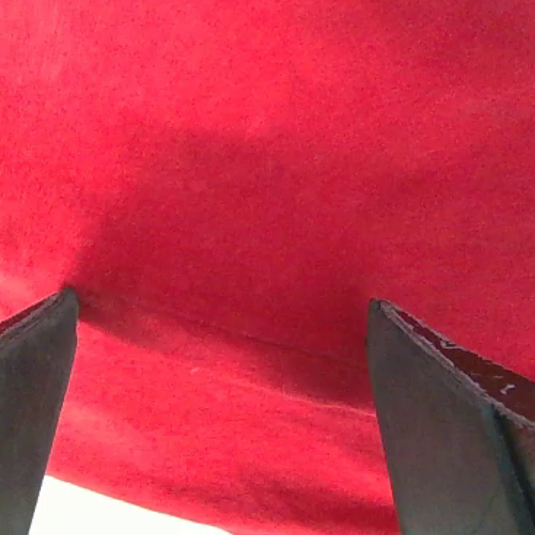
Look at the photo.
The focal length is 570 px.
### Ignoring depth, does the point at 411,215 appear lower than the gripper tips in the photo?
No.

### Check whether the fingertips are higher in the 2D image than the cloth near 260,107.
No.

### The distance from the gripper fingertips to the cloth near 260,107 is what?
The cloth near 260,107 is 2 in away.

